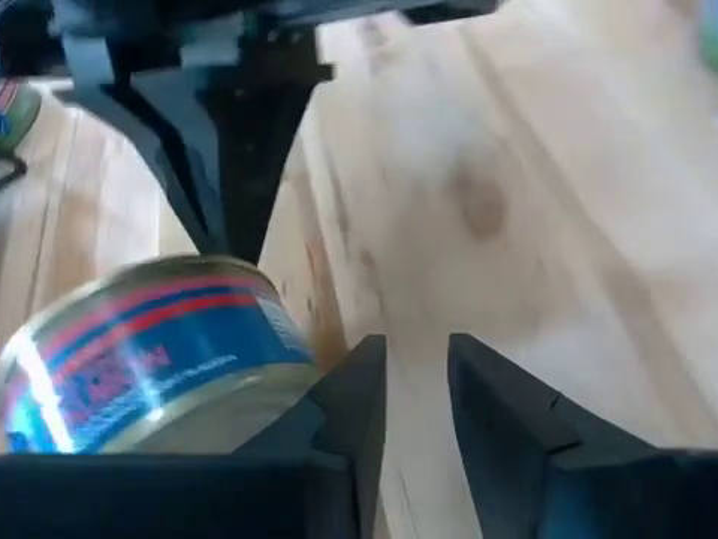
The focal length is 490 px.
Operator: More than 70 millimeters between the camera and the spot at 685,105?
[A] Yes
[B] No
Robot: A
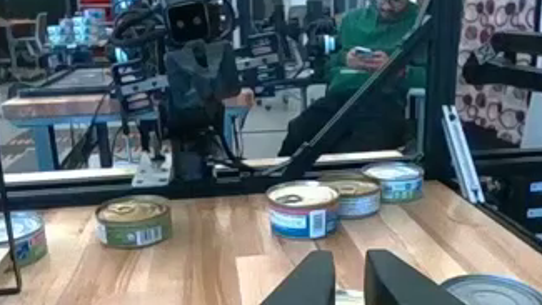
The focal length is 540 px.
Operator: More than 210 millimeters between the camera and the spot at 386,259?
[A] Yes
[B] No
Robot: B
